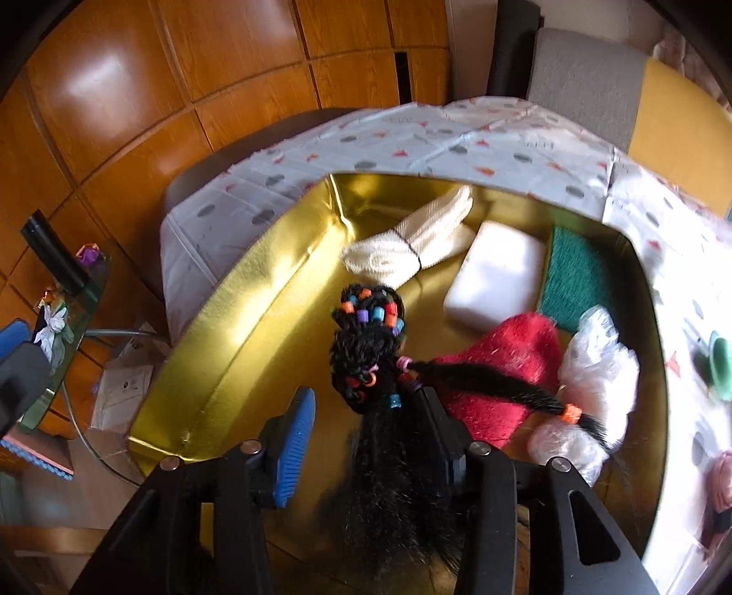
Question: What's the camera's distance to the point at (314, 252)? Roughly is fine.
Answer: 24 cm.

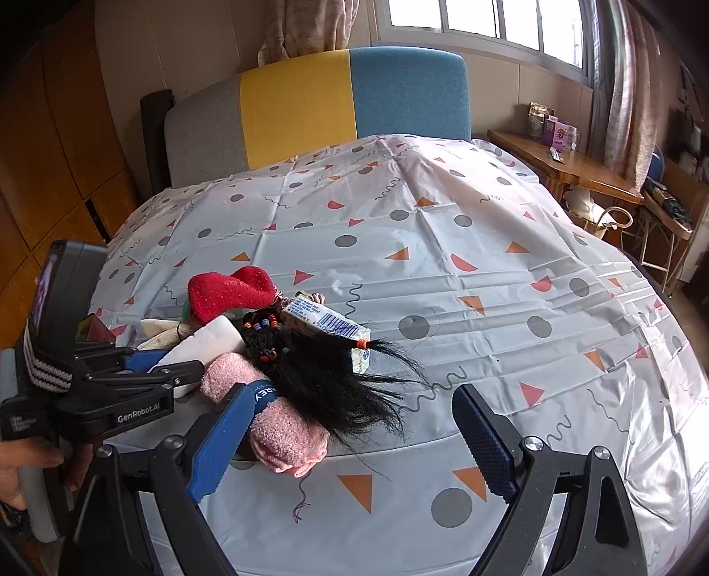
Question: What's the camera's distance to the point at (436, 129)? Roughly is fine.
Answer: 70 cm.

